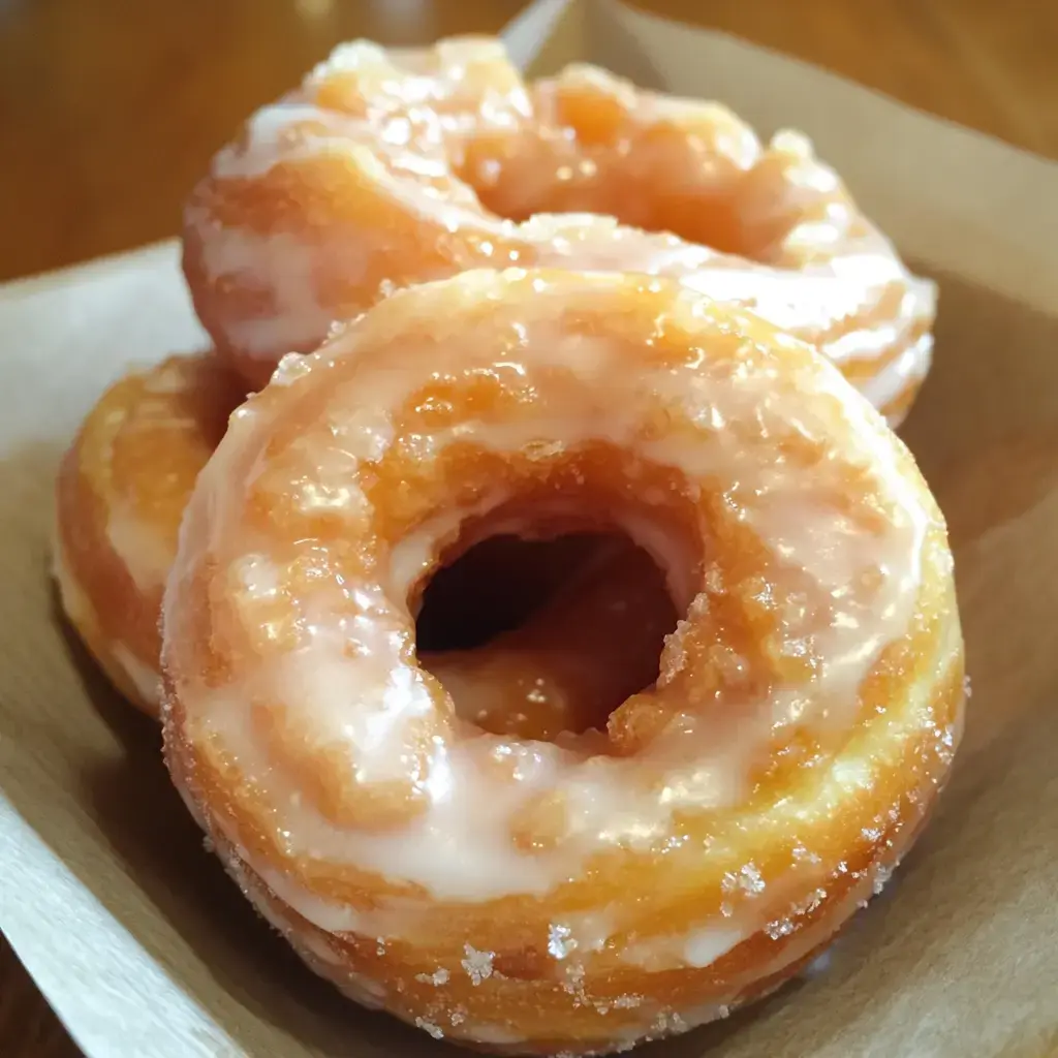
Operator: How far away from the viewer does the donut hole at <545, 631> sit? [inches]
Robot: 8.4 inches from the camera.
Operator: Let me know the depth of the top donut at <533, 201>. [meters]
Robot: It's about 0.238 meters away.
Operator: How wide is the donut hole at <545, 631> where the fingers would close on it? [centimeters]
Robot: 3.1 centimeters
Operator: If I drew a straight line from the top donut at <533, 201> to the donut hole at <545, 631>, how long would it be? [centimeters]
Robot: Roughly 6.1 centimeters.
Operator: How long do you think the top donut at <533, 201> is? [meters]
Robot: Approximately 0.091 meters.
